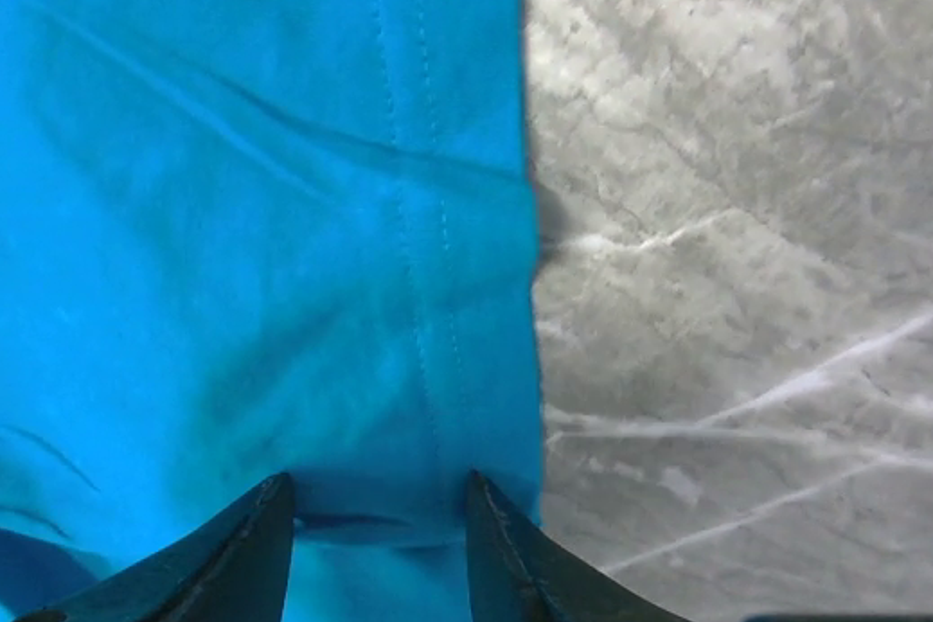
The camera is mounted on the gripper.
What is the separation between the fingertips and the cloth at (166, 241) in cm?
approximately 6.6 cm

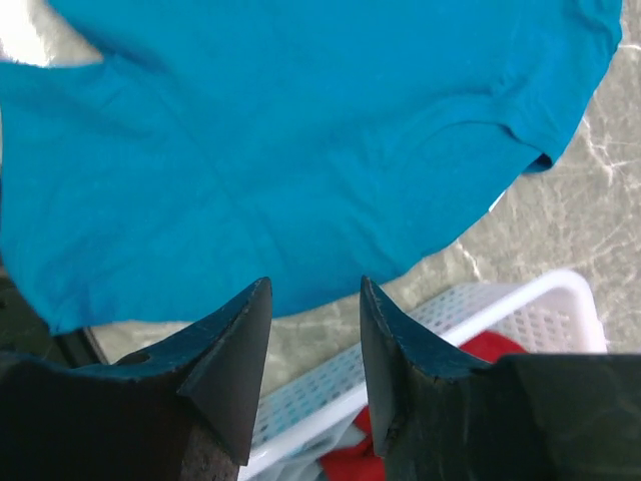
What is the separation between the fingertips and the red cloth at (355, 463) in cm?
approximately 19.1 cm

